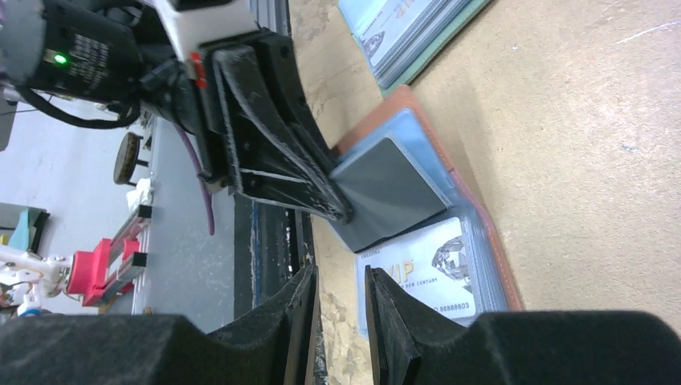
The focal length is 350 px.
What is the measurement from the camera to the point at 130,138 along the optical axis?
214.6 centimetres

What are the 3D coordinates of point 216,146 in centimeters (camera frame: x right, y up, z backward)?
(-8.6, 3.4, -22.9)

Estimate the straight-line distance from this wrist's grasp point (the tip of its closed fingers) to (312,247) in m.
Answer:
0.180

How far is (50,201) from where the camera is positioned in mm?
2206

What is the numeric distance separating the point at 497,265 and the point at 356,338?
12.8cm

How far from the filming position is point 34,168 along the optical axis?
2.222 m

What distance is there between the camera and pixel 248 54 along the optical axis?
0.196 metres

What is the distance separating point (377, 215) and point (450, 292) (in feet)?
0.205

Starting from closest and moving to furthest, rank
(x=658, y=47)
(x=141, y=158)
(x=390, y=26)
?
(x=658, y=47) < (x=390, y=26) < (x=141, y=158)

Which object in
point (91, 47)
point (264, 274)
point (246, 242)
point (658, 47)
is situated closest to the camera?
point (658, 47)

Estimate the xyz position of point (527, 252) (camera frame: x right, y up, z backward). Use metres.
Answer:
(0.095, -0.029, -0.183)

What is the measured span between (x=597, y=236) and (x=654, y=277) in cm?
2.6

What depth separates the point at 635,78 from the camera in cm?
16.2

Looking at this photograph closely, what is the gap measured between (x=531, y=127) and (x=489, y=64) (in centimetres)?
5.5

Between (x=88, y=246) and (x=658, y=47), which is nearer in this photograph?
(x=658, y=47)

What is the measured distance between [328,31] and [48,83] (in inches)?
10.29

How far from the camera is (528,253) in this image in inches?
7.17

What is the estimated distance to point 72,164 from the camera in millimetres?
2354

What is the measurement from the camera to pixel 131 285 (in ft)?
2.607

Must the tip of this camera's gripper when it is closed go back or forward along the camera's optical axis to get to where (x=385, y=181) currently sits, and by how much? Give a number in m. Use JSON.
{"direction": "forward", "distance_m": 0.055}

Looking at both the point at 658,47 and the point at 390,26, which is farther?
the point at 390,26

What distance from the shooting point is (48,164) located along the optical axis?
2.272 m

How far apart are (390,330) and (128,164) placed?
247.6 cm

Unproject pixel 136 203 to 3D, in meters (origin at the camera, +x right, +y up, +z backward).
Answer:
(-0.476, -0.013, -0.781)

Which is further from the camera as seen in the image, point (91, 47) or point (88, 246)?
point (88, 246)

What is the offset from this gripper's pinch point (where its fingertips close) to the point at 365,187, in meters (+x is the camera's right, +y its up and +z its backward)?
(0.013, 0.032, -0.064)

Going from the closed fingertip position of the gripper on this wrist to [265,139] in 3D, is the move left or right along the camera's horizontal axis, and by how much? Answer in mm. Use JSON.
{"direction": "left", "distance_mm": 52}
